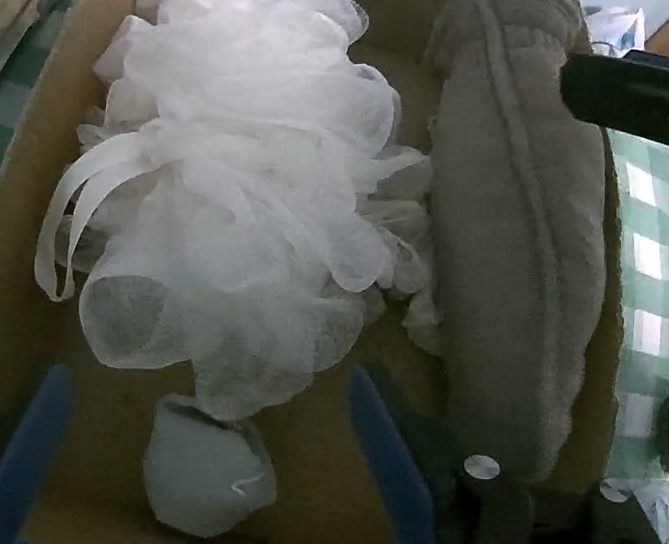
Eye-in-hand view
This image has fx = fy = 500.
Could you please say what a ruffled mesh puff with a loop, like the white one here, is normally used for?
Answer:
It is normally used for lathering soap and scrubbing the body while washing.
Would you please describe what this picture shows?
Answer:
A cardboard box holds a ruffled white mesh item with a ribbon loop, a long grey-brown fabric item and a small pale rounded object, with blue-tipped gripper fingers in the foreground.
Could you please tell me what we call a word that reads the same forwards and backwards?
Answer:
A palindrome.
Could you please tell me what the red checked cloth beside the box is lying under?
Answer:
The checked cloth is actually green and white, not red, and it lies under the cardboard box.
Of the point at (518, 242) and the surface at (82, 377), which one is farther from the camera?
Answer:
The surface at (82, 377)
